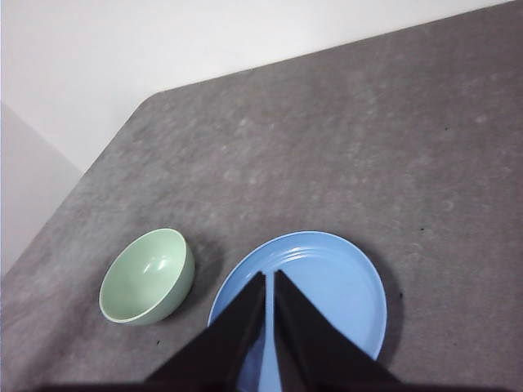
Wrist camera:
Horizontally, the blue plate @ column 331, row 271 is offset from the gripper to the right.
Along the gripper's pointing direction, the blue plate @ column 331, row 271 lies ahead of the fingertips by 0.25 m.
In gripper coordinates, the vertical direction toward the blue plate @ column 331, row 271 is down.
